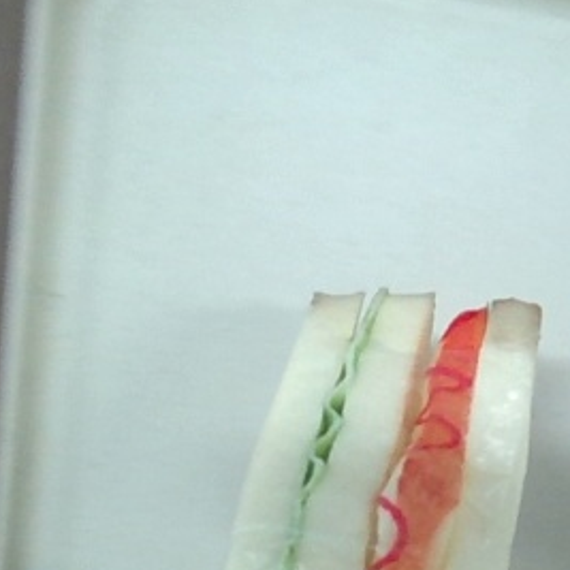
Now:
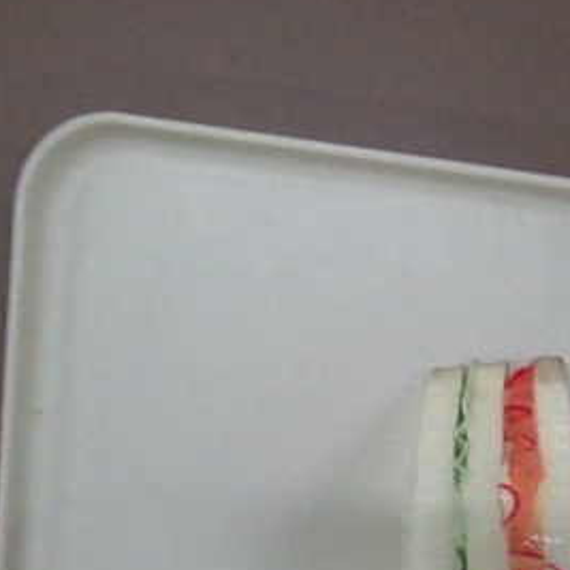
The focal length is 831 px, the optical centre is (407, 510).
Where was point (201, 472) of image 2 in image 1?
[256, 385]
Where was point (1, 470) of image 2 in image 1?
[5, 368]
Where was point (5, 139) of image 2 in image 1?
out of view
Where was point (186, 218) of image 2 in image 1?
[256, 46]
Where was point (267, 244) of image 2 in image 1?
[360, 86]
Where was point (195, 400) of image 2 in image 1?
[253, 291]
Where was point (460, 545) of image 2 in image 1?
moved
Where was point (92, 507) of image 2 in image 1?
[118, 421]
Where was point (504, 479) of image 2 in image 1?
moved
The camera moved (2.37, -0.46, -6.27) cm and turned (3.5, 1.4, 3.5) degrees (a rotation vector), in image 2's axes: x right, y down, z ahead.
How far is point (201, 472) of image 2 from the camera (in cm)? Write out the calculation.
Match in image 1: (256, 385)
Lens distortion: small
Corrected for the turn = (256, 385) rotated by (-3.5, -1.4, -3.5) degrees = (230, 446)
Disparity in x = 230 − 201 = 29 px
Pixels from centre = 230 − 407 = -177 px
Depth = (focal length × move right − pixels from centre × move ahead) ÷ disparity = (831 × 2.37 − (-177) × (-6.27)) ÷ 29 = (1969.47 − 1109.79) ÷ 29 = 859.68 ÷ 29 = 29.6 cm
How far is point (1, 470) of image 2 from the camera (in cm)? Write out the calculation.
Match in image 1: (5, 368)
Lens distortion: small
Corrected for the turn = (5, 368) rotated by (-3.5, -1.4, -3.5) degrees = (-24, 444)
Disparity in y = 444 − 470 = -26 px
Pixels from centre = 444 − 510 = -66 px
Depth = (focal length × move down − pixels from centre × move ahead) ÷ disparity = (831 × (-0.46) − (-66) × (-6.27)) ÷ (-26) = (-382.26 − 413.82) ÷ (-26) = -796.08 ÷ (-26) = 30.6 cm
